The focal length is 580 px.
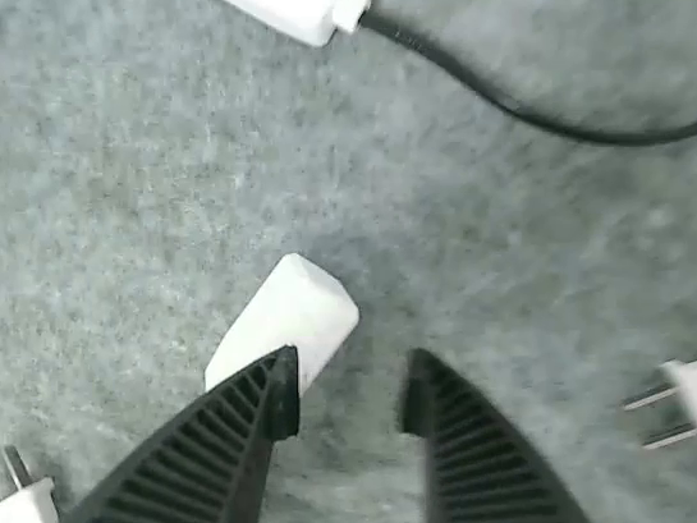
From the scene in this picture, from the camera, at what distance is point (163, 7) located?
208mm

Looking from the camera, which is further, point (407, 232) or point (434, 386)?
point (407, 232)

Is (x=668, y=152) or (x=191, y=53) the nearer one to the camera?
(x=668, y=152)

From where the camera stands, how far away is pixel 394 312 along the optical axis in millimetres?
185

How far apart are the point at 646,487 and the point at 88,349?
184mm

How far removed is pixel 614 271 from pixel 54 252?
0.19 metres

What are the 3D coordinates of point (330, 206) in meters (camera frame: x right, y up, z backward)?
(-0.006, 0.018, -0.191)

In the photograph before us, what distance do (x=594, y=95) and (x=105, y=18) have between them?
0.17 m

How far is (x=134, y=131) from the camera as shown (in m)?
0.20

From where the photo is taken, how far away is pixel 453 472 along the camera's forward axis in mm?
92

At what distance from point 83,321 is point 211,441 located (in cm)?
12.3

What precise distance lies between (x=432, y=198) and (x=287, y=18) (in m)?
0.07

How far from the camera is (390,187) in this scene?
0.620 feet

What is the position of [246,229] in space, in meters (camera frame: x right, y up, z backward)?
(-0.035, 0.011, -0.195)

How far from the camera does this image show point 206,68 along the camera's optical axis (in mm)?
203

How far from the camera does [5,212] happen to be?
0.21m

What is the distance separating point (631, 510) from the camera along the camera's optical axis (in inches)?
6.65

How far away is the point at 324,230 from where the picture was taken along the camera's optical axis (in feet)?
0.62

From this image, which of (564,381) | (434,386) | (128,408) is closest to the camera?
(434,386)

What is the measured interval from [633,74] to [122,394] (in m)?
0.20

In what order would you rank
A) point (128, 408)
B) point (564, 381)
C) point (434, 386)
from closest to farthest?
1. point (434, 386)
2. point (564, 381)
3. point (128, 408)

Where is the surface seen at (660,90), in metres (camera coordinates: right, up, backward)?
(0.096, 0.053, -0.179)
